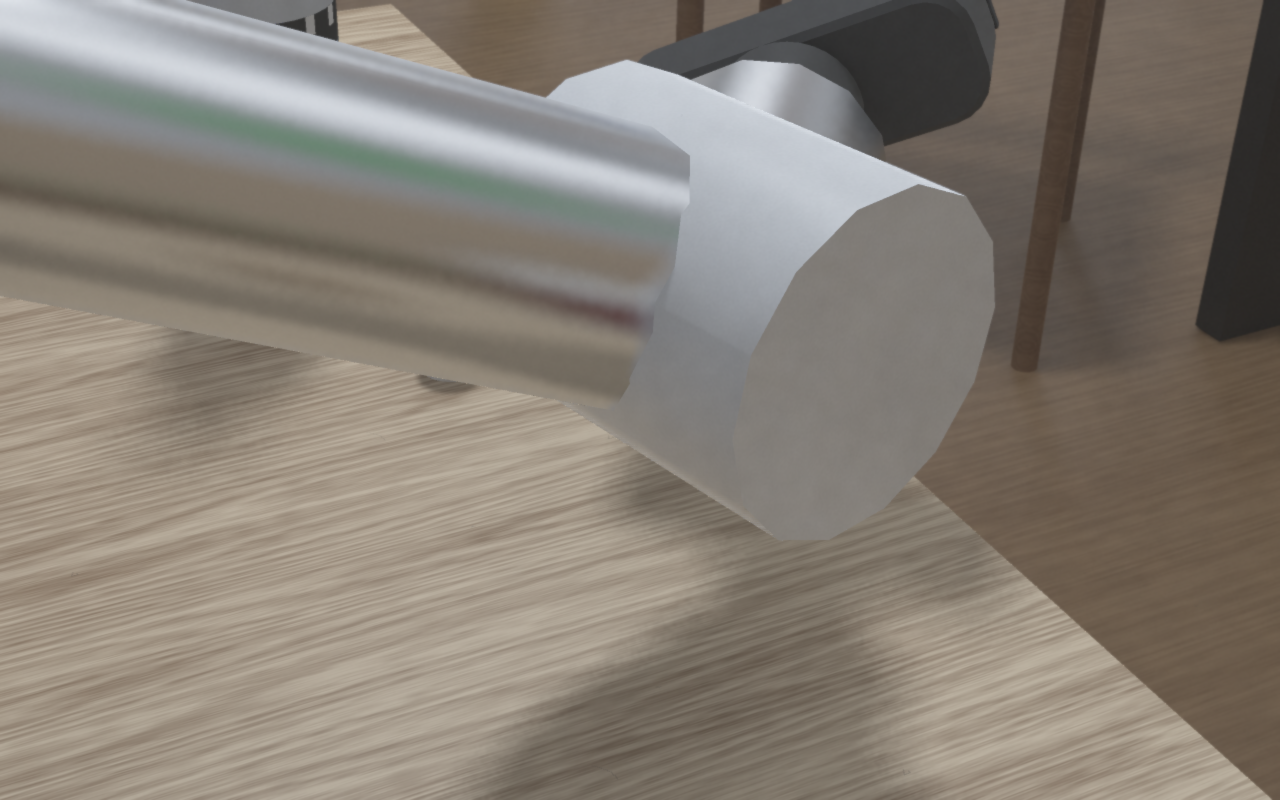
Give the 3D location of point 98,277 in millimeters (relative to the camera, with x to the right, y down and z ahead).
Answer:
(-108, -25, 356)

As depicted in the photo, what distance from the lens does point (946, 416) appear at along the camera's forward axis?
0.446 m

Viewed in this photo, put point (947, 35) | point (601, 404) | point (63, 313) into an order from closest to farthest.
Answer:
point (601, 404) → point (947, 35) → point (63, 313)

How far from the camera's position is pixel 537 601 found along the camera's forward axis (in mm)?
530

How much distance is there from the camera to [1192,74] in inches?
103.06

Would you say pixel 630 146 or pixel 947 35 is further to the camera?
pixel 947 35

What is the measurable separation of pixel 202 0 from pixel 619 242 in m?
0.281

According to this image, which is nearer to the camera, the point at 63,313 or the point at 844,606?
the point at 844,606

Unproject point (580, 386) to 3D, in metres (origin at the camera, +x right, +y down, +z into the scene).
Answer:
(-0.014, -0.003, 0.411)

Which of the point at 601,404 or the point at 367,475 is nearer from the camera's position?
the point at 601,404

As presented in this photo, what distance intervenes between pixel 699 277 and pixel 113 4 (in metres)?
0.135

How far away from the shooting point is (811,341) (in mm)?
393

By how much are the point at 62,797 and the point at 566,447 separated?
0.684ft

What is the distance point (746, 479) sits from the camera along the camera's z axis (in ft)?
1.305

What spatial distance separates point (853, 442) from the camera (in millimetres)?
421

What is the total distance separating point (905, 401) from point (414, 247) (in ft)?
0.424

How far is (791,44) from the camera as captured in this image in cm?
52.6

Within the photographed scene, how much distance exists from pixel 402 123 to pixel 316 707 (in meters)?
0.187

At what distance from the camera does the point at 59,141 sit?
13.34 inches

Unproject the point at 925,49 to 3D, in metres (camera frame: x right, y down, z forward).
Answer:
(0.084, -0.103, 0.524)

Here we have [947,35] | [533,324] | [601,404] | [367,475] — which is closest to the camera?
[533,324]

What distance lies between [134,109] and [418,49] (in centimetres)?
58.4

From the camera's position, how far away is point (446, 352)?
1.286ft
